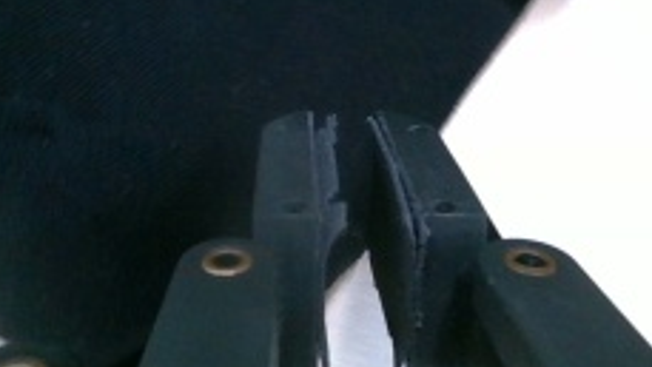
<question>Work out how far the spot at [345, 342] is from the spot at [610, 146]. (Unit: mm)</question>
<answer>about 81mm</answer>
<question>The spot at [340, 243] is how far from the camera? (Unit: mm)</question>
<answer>about 98mm</answer>
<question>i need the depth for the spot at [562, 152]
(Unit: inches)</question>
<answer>about 5.5in</answer>
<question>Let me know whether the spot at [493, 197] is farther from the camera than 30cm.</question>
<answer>no</answer>
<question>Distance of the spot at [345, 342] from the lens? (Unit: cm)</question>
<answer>about 10.9cm</answer>
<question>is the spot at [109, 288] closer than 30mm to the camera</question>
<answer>no</answer>
